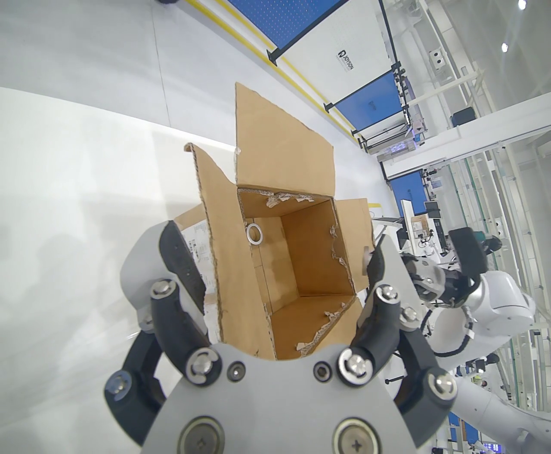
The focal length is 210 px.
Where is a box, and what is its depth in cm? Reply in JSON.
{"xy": [284, 292], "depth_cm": 50.7}
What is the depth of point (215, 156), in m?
0.44
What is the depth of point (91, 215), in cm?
26.4
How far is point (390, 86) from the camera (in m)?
2.76
